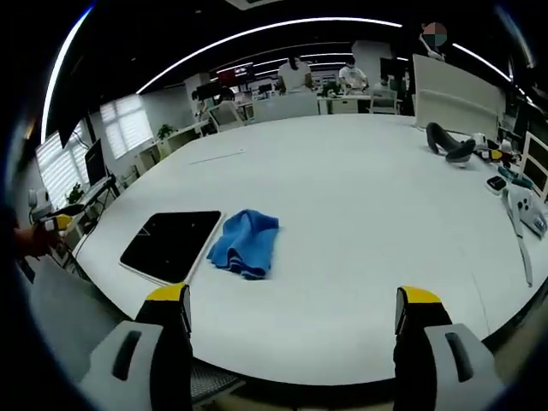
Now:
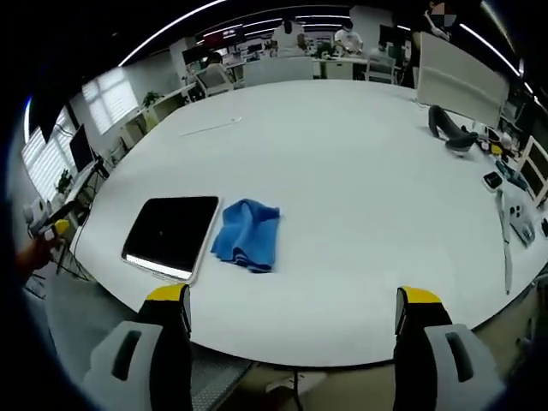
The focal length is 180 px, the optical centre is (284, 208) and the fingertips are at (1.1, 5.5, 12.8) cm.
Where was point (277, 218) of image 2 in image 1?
[276, 229]
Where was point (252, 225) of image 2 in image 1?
[250, 232]
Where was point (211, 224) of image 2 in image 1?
[211, 234]
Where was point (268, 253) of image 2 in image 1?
[264, 258]
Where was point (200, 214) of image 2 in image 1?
[202, 226]
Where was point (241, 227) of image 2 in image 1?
[238, 234]
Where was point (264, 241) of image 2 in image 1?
[261, 247]
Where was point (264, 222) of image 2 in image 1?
[262, 231]
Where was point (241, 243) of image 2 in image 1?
[237, 245]
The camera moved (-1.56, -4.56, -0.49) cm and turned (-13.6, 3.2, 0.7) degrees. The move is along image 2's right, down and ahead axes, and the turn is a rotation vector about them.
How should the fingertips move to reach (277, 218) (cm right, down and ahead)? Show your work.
Same point in image 1: (276, 229)
Lens distortion: small
With the camera's turn undone = (276, 229) rotated by (13.6, -3.2, -0.7) degrees = (266, 186)
Parallax in y = 186 − 218 = -32 px
Pixels from centre = 186 − 208 = -22 px
Depth = (focal length × move down − pixels from centre × move ahead) / parallax = (180 × (-4.56) − (-22) × (-0.49)) / (-32) = (-820.8 − 10.78) / (-32) = -831.58 / (-32) = 26.0 cm
Right of the camera = (x − centre x) × depth / focal length = (277 − 284) × 26.0 / 180 = -1.0 cm
Down from the camera = (y − centre y) × depth / focal length = (218 − 208) × 26.0 / 180 = 1.4 cm
From the fingertips = (right, down, depth) − fingertips = (-1.0, 1.4, 26.0) − (1.1, 5.5, 12.8) = (-2.1, -4.1, 13.2) cm
Would the fingertips close on that exact spot? no
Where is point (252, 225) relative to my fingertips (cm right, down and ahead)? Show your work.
Same point in image 1: (250, 232)
Lens distortion: small
With the camera's turn undone = (250, 232) rotated by (13.6, -3.2, -0.7) degrees = (240, 190)
Parallax in y = 190 − 225 = -35 px
Pixels from centre = 190 − 208 = -18 px
Depth = (focal length × move down − pixels from centre × move ahead) / parallax = (180 × (-4.56) − (-18) × (-0.49)) / (-35) = (-820.8 − 8.82) / (-35) = -829.62 / (-35) = 23.7 cm
Right of the camera = (x − centre x) × depth / focal length = (252 − 284) × 23.7 / 180 = -4.2 cm
Down from the camera = (y − centre y) × depth / focal length = (225 − 208) × 23.7 / 180 = 2.2 cm
From the fingertips = (right, down, depth) − fingertips = (-4.2, 2.2, 23.7) − (1.1, 5.5, 12.8) = (-5.3, -3.3, 10.9) cm
Would the fingertips close on that exact spot? no
